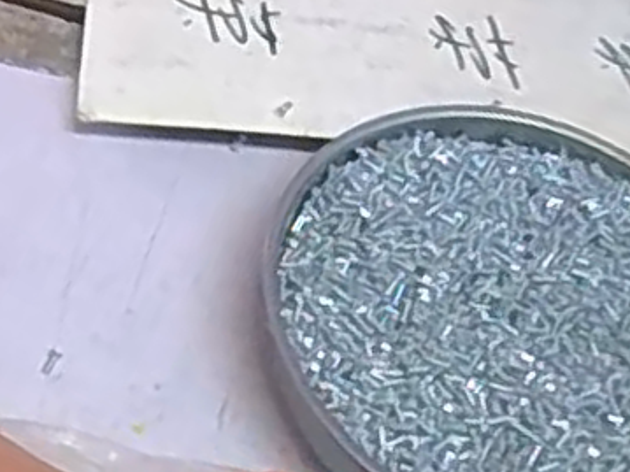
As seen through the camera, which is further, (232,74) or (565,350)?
(232,74)

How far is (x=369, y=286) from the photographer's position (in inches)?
12.45

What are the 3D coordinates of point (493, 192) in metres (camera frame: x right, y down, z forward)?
(0.052, -0.013, 0.341)

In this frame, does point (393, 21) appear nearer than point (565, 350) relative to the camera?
No

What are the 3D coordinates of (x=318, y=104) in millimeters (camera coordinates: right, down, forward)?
(1, -41, 360)

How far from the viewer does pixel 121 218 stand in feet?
1.101

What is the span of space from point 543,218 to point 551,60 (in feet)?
0.271

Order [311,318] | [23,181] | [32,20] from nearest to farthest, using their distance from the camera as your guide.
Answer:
[311,318]
[23,181]
[32,20]

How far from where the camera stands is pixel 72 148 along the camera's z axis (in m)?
0.349

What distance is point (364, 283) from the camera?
317 mm

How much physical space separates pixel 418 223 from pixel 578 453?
0.253ft

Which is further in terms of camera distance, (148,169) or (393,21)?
(393,21)

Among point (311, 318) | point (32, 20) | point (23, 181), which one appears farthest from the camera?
point (32, 20)

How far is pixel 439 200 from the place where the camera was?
335 mm

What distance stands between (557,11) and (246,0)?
0.113 metres

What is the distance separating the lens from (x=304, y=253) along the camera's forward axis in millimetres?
318

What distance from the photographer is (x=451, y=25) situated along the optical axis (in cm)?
40.0

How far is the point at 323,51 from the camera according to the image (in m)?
0.382

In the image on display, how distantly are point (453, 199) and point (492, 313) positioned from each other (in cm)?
3.7

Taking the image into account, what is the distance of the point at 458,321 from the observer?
0.317 meters

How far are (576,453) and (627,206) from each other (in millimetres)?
85

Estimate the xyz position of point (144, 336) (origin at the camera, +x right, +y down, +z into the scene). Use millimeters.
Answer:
(-47, 27, 315)
